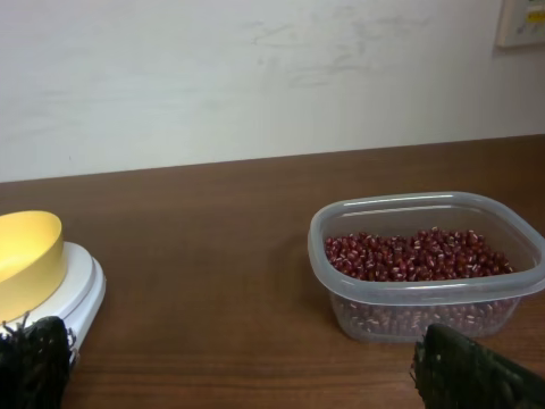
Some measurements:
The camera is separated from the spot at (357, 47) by 54.4 centimetres.
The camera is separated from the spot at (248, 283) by 36.2 centimetres.
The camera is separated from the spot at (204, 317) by 32.7 centimetres.
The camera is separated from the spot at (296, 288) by 35.3 centimetres.
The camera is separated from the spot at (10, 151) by 61.0 centimetres.
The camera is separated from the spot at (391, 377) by 26.7 centimetres.
